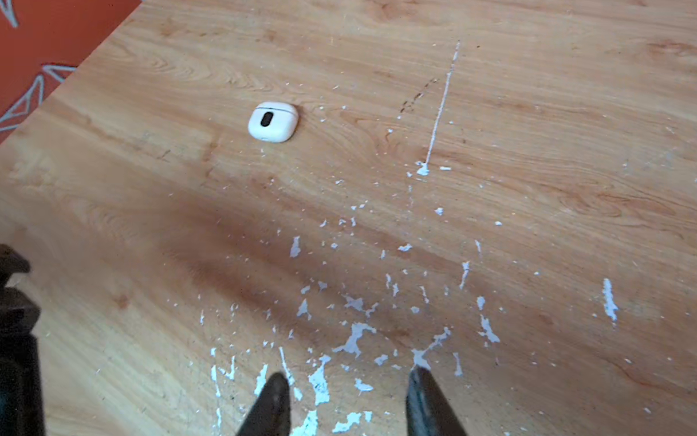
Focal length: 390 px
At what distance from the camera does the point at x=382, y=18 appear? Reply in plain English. The point at x=382, y=18 lies at roughly 0.477 m from the camera.
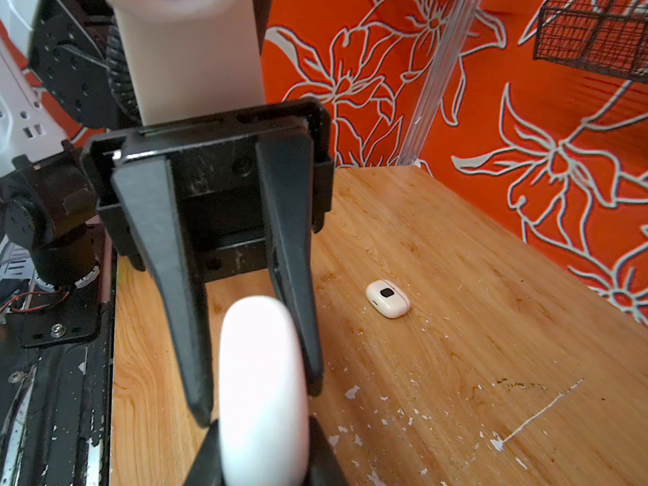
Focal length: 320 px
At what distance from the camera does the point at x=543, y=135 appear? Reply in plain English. The point at x=543, y=135 lies at roughly 0.680 m from the camera.
